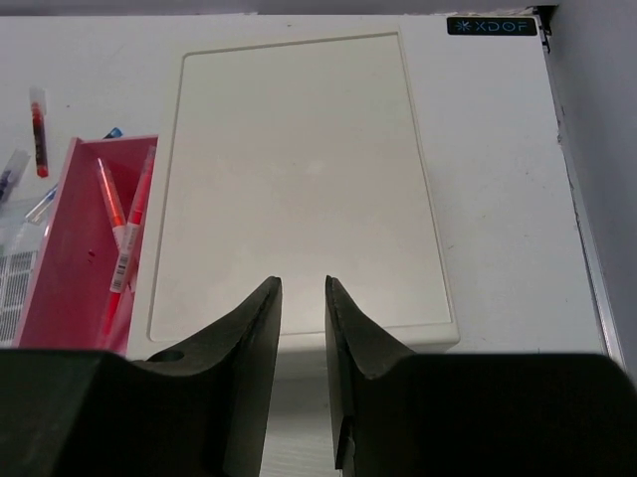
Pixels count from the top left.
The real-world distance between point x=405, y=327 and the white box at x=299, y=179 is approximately 10.6cm.
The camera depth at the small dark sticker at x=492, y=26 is 49.8cm.
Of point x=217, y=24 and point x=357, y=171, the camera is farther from point x=217, y=24.
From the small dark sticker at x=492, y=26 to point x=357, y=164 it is 40.4cm.
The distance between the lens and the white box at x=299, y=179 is 23.5cm.
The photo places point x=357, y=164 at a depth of 23.7cm.
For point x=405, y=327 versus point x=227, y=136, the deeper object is point x=227, y=136.
